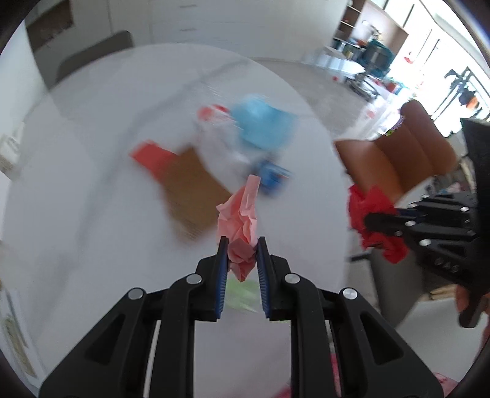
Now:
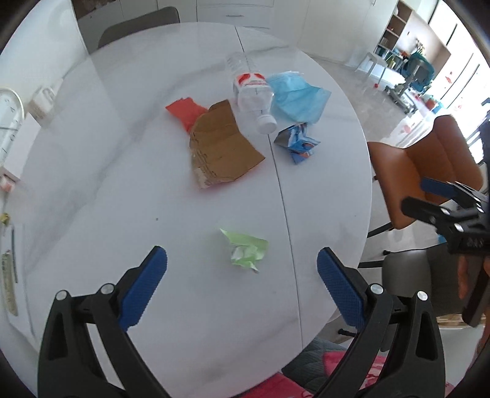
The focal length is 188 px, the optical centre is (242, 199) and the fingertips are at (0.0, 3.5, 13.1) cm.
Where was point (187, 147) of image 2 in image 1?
[160, 197]
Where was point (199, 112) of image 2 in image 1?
[166, 158]
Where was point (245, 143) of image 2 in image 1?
[217, 186]
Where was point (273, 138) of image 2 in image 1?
[244, 174]
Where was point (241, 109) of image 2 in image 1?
[208, 148]
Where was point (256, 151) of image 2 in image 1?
[229, 192]
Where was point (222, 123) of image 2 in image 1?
[191, 169]
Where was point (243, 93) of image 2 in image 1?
[208, 131]
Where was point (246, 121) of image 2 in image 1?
[214, 161]
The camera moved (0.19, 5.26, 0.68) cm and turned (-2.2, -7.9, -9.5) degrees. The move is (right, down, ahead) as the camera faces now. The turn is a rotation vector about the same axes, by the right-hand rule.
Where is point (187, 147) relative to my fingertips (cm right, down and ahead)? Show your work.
In image 1: (160, 197)
Lens distortion: too large to triangulate
Estimated depth ≈ 28.5 cm
Right of the camera ≈ -8.8 cm
Down from the camera ≈ -8.4 cm
From the fingertips = (right, down, depth) - fingertips = (-8.8, -8.4, 28.5) - (0.0, 3.5, 13.1) = (-8.8, -11.9, 15.4) cm
Between the fingers? no
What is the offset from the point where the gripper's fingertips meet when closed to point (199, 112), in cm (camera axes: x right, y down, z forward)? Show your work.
In image 1: (166, 158)
Lens distortion: too large to triangulate
Estimated depth ≈ 29.0 cm
Right of the camera ≈ -7.2 cm
Down from the camera ≈ -14.7 cm
From the fingertips = (right, down, depth) - fingertips = (-7.2, -14.7, 29.0) - (0.0, 3.5, 13.1) = (-7.2, -18.2, 15.9) cm
Between the fingers? no
